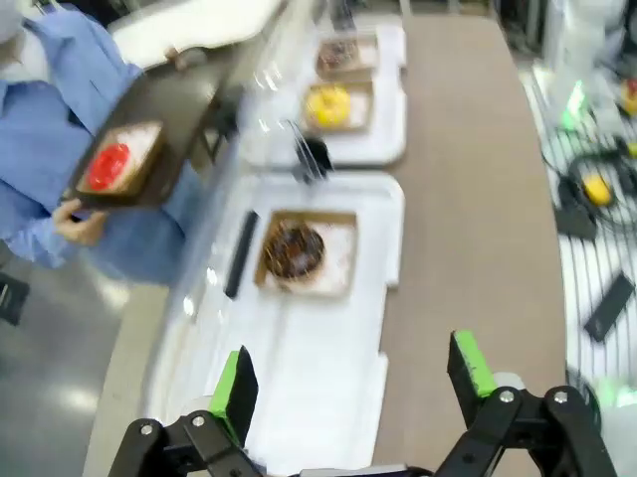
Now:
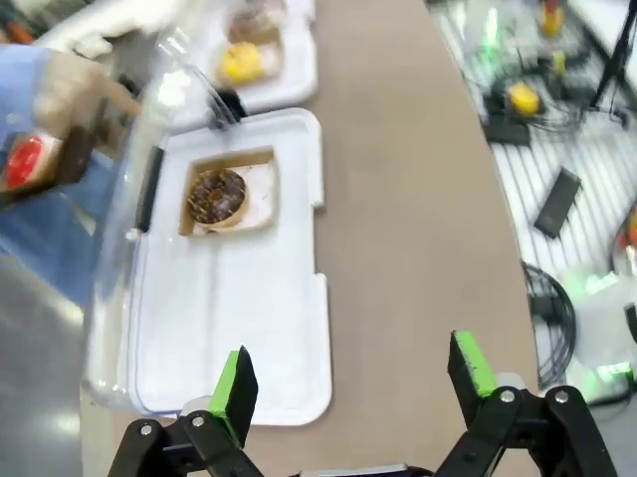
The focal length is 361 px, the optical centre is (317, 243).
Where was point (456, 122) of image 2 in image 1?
[534, 217]
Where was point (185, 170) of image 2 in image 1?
[266, 217]
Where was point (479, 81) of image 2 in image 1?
[557, 164]
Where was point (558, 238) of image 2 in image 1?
[603, 344]
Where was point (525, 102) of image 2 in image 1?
[595, 193]
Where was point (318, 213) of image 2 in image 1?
[391, 291]
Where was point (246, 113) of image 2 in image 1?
[331, 167]
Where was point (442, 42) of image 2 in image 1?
[531, 124]
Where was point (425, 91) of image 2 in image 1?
[509, 178]
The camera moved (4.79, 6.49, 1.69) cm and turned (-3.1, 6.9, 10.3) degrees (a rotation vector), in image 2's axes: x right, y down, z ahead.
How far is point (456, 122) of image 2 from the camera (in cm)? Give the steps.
In image 1: (534, 217)
Lens distortion: too large to triangulate
Estimated depth ≈ 51.3 cm
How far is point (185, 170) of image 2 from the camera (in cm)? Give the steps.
In image 1: (266, 217)
Lens distortion: too large to triangulate
Estimated depth ≈ 57.5 cm
